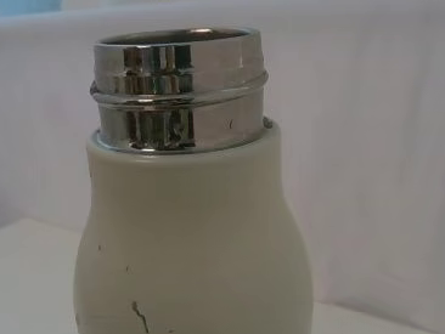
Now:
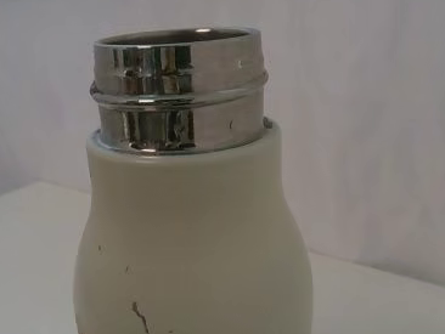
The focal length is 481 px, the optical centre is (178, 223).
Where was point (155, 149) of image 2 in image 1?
moved
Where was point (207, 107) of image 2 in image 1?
moved
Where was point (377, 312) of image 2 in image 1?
out of view
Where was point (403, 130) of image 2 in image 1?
[361, 181]
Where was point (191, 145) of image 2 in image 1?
moved
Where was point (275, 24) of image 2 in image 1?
hidden
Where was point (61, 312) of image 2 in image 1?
out of view
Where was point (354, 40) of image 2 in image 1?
[315, 101]
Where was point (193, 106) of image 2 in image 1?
moved
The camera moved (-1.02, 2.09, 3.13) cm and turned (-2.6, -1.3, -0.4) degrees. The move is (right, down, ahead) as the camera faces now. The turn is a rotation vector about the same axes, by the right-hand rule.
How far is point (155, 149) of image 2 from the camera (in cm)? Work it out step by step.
Same point in image 1: it moved, so can't triangulate
Depth ≈ 10.3 cm
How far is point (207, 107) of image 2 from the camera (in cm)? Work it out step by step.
Same point in image 1: it moved, so can't triangulate
Depth ≈ 10.1 cm
